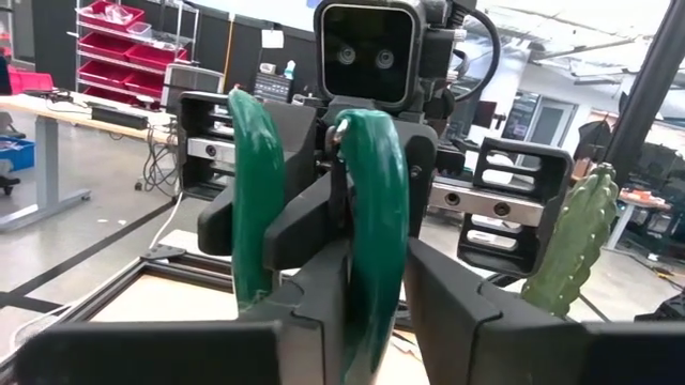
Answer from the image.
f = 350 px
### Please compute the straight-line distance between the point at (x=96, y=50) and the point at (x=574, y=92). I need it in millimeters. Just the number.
6440

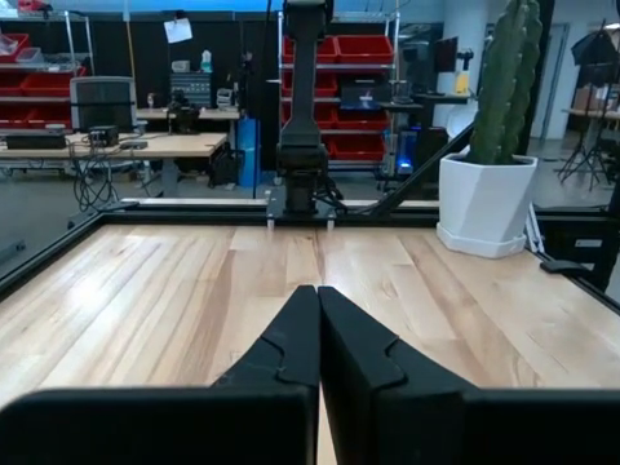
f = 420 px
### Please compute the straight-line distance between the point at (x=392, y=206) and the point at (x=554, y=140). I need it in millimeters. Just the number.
5494

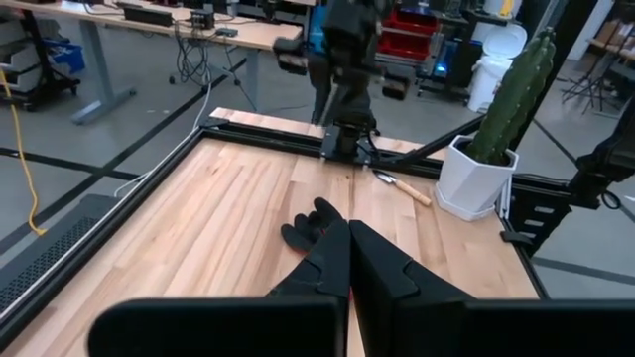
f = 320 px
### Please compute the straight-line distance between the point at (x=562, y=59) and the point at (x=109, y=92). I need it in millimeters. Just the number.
3059

